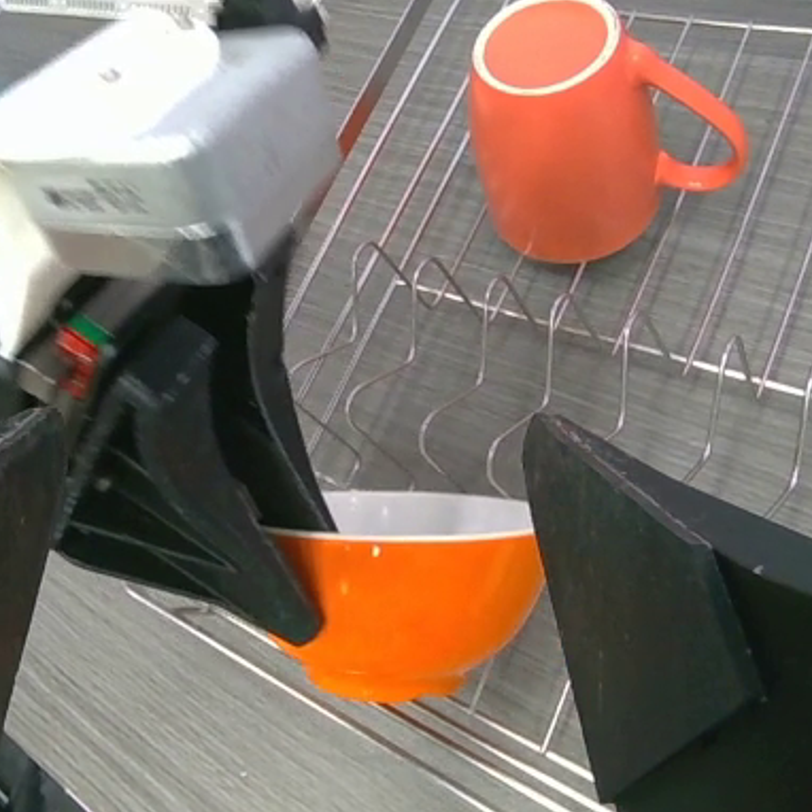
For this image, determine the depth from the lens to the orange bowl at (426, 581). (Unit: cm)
The camera is 23.2 centimetres from the orange bowl at (426, 581).

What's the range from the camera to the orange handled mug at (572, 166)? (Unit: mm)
About 341 millimetres.

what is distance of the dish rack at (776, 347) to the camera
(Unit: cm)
36.8 centimetres from the camera.

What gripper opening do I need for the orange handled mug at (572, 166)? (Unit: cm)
That'd be about 9.0 centimetres.

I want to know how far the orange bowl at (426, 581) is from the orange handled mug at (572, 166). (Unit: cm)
They're about 19.1 centimetres apart.

